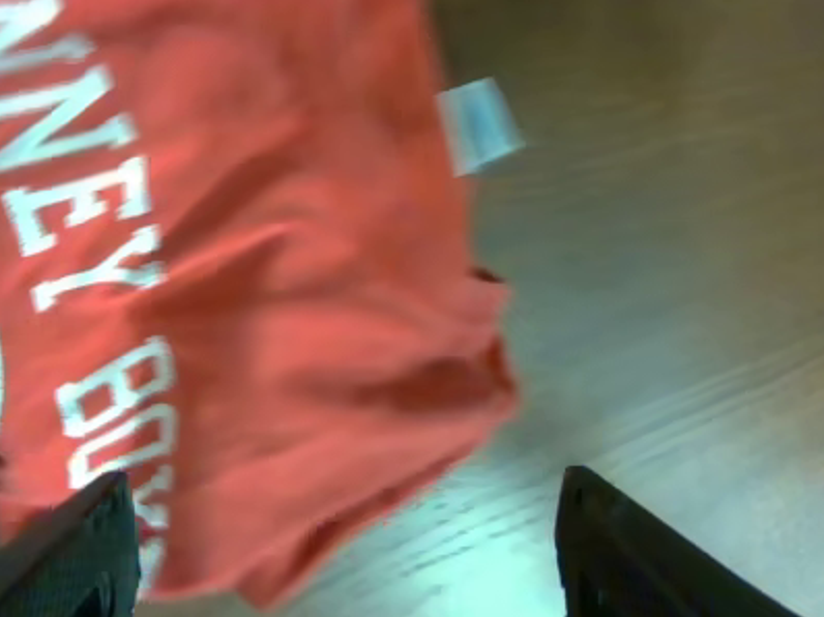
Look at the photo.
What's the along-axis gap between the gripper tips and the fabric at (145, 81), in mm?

Close to 142 mm.

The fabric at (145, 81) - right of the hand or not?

No.

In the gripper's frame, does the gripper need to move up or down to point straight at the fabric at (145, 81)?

Move the gripper up.

